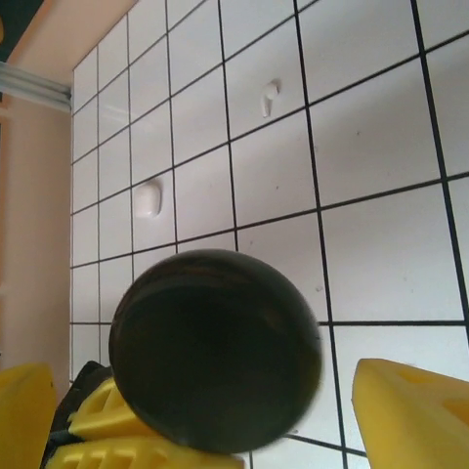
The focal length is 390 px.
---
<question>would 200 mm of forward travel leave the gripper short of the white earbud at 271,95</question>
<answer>yes</answer>
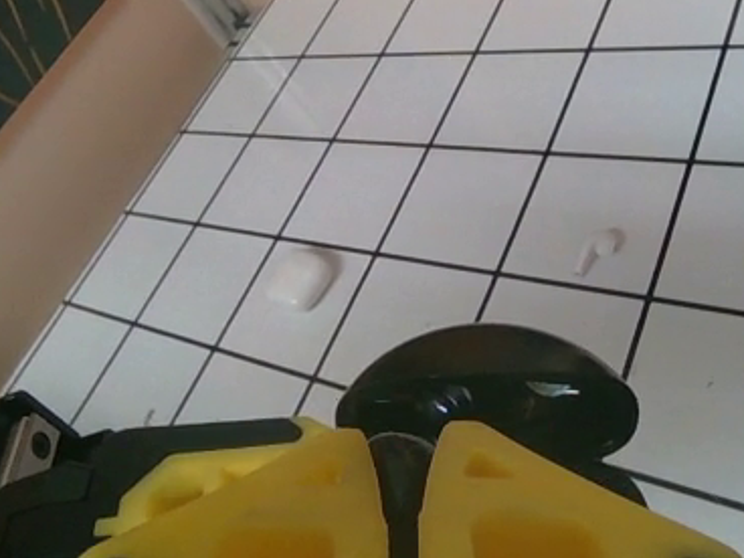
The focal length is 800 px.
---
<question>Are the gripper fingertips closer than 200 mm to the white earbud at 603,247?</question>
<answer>no</answer>
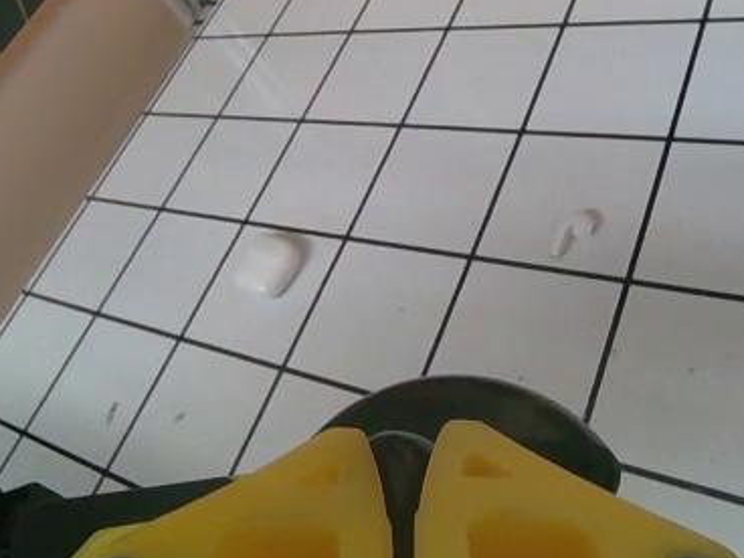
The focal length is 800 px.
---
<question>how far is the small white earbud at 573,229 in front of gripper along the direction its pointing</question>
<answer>348 mm</answer>
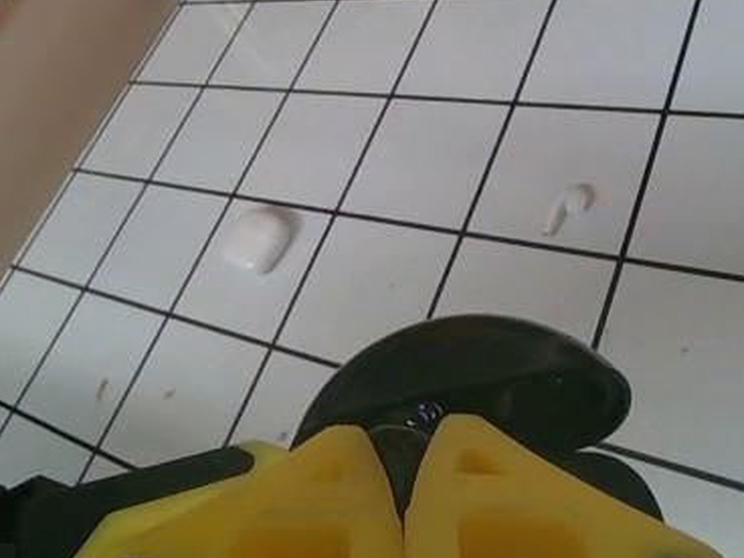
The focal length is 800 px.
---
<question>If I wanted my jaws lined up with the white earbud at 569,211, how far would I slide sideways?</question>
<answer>right: 104 mm</answer>
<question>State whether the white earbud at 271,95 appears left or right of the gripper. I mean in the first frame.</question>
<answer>right</answer>
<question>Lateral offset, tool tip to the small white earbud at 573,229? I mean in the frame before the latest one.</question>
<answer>right: 109 mm</answer>
